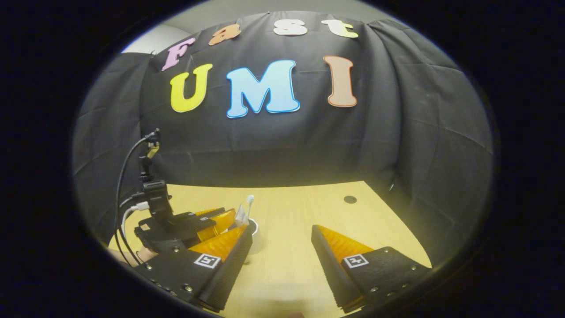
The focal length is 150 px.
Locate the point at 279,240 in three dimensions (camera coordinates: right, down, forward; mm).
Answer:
(-10, 229, 320)

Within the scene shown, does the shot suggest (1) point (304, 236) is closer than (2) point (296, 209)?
Yes

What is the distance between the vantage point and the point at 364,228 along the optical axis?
313mm

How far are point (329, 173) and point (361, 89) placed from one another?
479mm

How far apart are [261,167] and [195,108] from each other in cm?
50.3

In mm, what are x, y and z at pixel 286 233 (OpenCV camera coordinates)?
(9, 220, 342)

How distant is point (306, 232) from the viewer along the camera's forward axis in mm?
339

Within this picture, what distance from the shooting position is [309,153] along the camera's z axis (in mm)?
613

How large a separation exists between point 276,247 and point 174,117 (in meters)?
0.875

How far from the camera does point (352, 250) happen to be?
0.259ft

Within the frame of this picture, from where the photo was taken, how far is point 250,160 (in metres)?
0.644

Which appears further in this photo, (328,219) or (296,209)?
(296,209)

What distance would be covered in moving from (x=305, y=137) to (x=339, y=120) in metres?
0.174

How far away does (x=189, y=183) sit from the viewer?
72.2cm

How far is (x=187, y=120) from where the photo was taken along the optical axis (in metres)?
0.599

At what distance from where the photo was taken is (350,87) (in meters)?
0.485

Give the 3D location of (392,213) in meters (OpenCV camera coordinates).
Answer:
(0.366, 0.193, 0.336)

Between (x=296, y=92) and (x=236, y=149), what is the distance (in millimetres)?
398

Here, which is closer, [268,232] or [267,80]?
[268,232]

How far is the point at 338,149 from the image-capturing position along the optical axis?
59.7 cm

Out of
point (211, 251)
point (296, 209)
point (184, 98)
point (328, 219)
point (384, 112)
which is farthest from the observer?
point (184, 98)

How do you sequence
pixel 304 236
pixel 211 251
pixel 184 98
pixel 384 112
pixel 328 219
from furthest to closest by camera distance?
1. pixel 184 98
2. pixel 384 112
3. pixel 328 219
4. pixel 304 236
5. pixel 211 251

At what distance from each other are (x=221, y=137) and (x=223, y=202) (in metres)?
0.348
